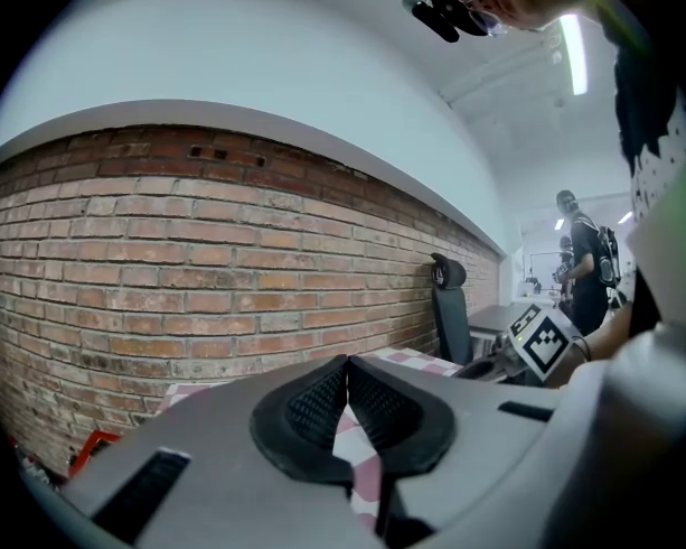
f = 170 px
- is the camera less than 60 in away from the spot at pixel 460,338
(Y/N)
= Y
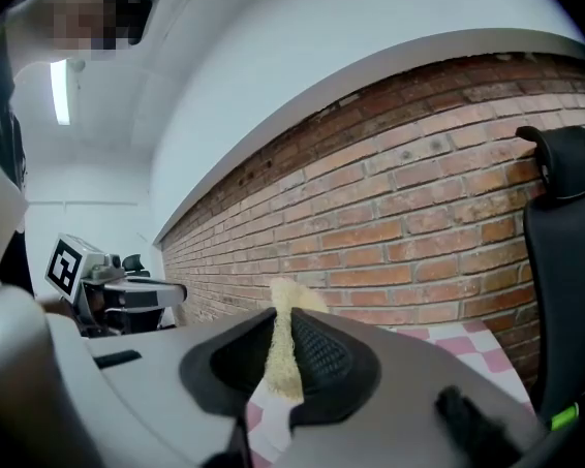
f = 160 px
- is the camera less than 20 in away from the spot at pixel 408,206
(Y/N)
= Y
